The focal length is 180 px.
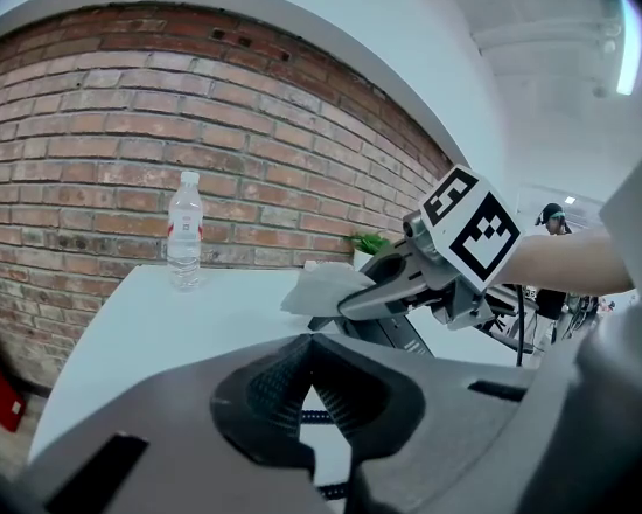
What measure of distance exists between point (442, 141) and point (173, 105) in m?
1.051

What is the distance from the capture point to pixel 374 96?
0.499 m

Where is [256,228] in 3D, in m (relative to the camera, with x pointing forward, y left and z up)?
(0.455, 0.176, 0.078)

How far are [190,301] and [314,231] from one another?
1.298ft

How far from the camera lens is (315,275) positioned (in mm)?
204

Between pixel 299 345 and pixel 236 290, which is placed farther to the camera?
pixel 236 290

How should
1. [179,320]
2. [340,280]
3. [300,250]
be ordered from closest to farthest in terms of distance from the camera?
[340,280] → [179,320] → [300,250]

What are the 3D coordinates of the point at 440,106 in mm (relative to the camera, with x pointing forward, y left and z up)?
(504, -498, 596)

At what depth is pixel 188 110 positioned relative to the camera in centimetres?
26.6

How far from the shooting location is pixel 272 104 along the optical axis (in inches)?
14.19

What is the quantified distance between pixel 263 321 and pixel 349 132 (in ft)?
1.966

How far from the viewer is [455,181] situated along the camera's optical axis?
0.130 m

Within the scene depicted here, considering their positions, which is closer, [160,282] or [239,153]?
[160,282]

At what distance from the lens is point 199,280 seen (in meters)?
0.347

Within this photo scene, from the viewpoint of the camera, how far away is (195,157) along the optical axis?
31.7 cm

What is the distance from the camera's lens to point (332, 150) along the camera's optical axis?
495mm

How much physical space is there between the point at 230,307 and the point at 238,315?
0.096 ft

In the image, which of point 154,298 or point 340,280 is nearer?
point 340,280

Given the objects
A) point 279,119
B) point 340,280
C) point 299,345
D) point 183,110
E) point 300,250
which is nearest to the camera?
point 299,345

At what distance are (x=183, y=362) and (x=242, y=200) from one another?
375 millimetres

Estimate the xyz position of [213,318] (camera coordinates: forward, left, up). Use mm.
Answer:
(258, 179, -105)

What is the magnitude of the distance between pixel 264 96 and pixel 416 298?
544mm

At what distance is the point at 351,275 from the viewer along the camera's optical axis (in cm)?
21.1
